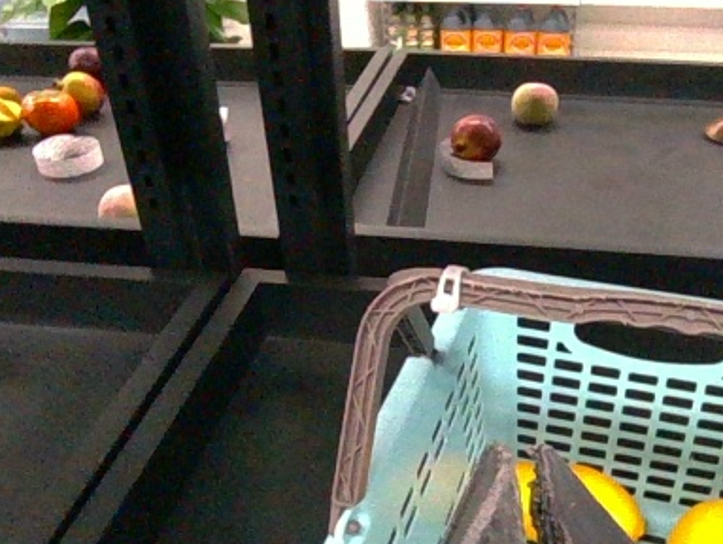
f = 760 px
In this image, which is closer: the spot at <370, 67> or the spot at <133, 82>?
Answer:
the spot at <133, 82>
How much distance lies between the spot at <306, 8> and the spot at <665, 312>, point to point?
Answer:
about 19.9 inches
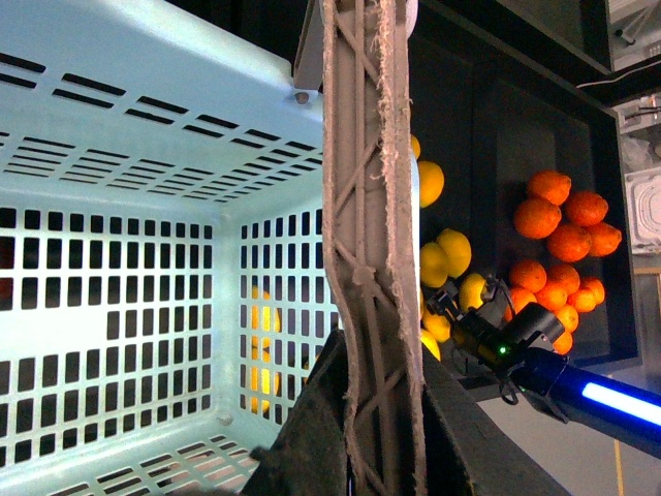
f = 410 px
In this image, which is closer: the spot at <326, 423> or the spot at <66, 167>?
Answer:
the spot at <326, 423>
How much distance lies between the spot at <71, 69> and the spot at <123, 328>, point to point?
Answer:
about 8.7 inches
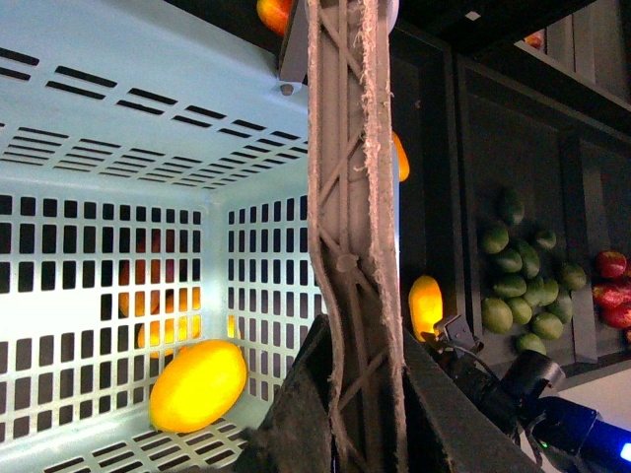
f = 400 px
In this image, which is closer: the spot at <100, 366> or the spot at <122, 39>?
Answer:
the spot at <122, 39>
How much distance lies between the spot at <613, 456> and the spot at <455, 261>, point to point?
Answer:
about 18.3 inches
